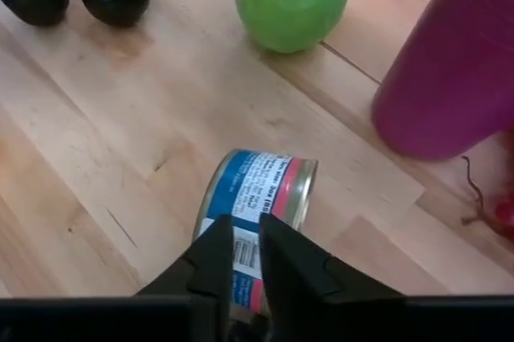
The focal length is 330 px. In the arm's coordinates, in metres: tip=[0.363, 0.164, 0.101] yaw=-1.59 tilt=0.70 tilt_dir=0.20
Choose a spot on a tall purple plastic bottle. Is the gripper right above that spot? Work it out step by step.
Tall purple plastic bottle: at (463, 80)
Going straight down, the gripper lands at: (267, 258)
Offset right in the image ≈ 0.097 m
Offset up in the image ≈ 0.072 m
Image right, in the arm's axes = (cos(yaw), sin(yaw)) = (cos(-1.59), sin(-1.59)) = (-0.019, -1.000)
Image up, in the arm's axes = (-sin(yaw), cos(yaw)) = (1.000, -0.019)
Move = offset right × image right + offset up × image up = 0.097 × (-0.019, -1.000) + 0.072 × (1.000, -0.019) = (0.070, -0.098) m
New position = tip + move = (0.363, 0.164) + (0.070, -0.098) = (0.433, 0.066) m
Length of the move = √(0.070² + (-0.098)²) = 0.120 m
Lined up (within 0.02 m)? 0.120 ≥ 0.02, so no
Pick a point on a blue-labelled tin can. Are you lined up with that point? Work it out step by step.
Blue-labelled tin can: at (254, 203)
Going straight down, the gripper lands at: (267, 258)
Offset right in the image ≈ 0.000 m
Offset up in the image ≈ 0.017 m
Image right, in the arm's axes = (cos(yaw), sin(yaw)) = (cos(-1.59), sin(-1.59)) = (-0.019, -1.000)
Image up, in the arm's axes = (-sin(yaw), cos(yaw)) = (1.000, -0.019)
Move = offset right × image right + offset up × image up = 0.000 × (-0.019, -1.000) + 0.017 × (1.000, -0.019) = (0.017, 0.000) m
New position = tip + move = (0.363, 0.164) + (0.017, 0.000) = (0.380, 0.164) m
Length of the move = √(0.017² + 0.000²) = 0.017 m
Lined up (within 0.02 m)? 0.017 < 0.02, so yes
